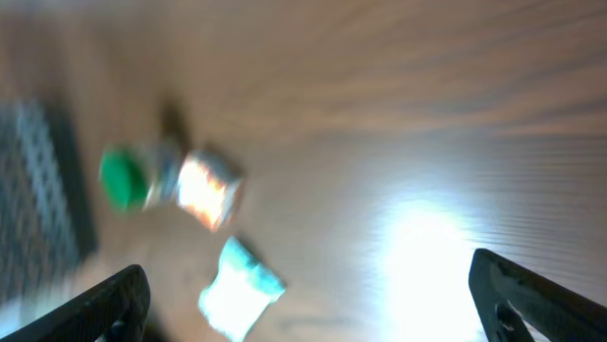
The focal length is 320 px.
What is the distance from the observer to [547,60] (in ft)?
0.596

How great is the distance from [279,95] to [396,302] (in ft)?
0.696

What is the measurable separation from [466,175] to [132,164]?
339 millimetres

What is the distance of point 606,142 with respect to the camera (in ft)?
0.576

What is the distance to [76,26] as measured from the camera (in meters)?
0.500

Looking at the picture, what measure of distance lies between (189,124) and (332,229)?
220 mm

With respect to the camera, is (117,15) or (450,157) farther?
(117,15)

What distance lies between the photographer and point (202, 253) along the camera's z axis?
1.434 feet

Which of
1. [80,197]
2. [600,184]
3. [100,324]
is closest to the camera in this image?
[100,324]

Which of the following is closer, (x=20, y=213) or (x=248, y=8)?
(x=248, y=8)

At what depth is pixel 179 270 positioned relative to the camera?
0.487m

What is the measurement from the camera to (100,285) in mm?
75

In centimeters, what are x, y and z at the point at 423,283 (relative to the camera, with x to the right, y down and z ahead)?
(9.7, 9.1, 25.8)

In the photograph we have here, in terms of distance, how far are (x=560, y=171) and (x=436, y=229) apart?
0.086 metres

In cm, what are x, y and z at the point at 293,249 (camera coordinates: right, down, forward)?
(-1.1, 8.2, 33.5)

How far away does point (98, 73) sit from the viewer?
494mm

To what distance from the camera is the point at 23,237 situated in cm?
55.8

